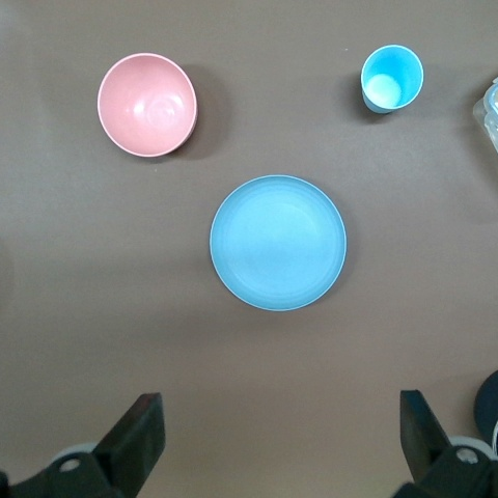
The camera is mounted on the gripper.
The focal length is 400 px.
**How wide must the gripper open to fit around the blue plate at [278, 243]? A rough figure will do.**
About 0.20 metres.

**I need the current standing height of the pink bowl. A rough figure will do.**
About 0.05 metres.

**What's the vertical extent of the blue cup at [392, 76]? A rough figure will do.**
About 0.07 metres.

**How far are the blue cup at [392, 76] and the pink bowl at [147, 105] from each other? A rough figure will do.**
About 0.35 metres.

